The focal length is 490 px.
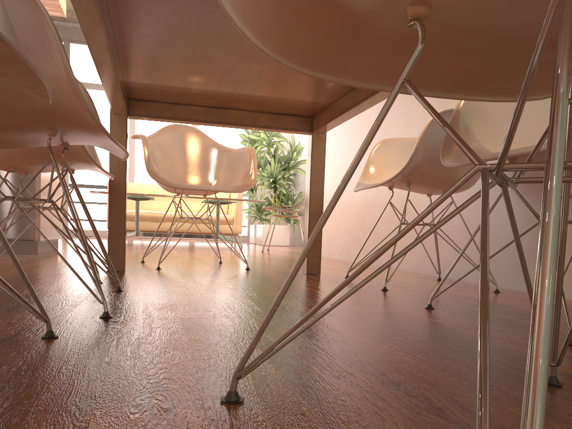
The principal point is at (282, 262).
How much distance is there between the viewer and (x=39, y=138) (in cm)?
126

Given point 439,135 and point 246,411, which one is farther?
point 439,135

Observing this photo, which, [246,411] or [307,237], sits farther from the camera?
[307,237]

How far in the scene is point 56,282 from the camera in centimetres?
177

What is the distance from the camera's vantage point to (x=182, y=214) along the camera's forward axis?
6655mm

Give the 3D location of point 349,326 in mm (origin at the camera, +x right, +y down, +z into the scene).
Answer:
(155, 148, 1139)

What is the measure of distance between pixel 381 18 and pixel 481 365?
1.32 ft

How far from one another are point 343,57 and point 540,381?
19.7 inches

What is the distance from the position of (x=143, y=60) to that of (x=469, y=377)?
1500mm

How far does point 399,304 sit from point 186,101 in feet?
4.45

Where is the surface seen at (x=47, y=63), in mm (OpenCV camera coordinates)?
(-500, -423, 1052)

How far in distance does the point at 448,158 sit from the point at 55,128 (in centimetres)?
107

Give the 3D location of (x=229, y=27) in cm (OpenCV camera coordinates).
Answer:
(-15, -67, 140)

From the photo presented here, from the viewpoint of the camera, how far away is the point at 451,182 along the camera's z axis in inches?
79.3

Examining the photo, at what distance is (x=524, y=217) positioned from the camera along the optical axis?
209cm

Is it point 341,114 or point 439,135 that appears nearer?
point 439,135

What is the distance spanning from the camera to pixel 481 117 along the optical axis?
1513 mm

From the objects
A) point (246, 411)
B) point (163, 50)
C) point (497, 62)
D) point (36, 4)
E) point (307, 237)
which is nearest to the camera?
point (246, 411)

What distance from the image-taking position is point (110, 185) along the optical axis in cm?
223

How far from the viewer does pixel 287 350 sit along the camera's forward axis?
885mm

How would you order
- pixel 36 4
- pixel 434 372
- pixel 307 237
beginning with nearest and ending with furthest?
pixel 434 372 → pixel 36 4 → pixel 307 237

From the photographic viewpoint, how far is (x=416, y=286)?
2133mm

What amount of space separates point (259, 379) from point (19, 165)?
60.2 inches
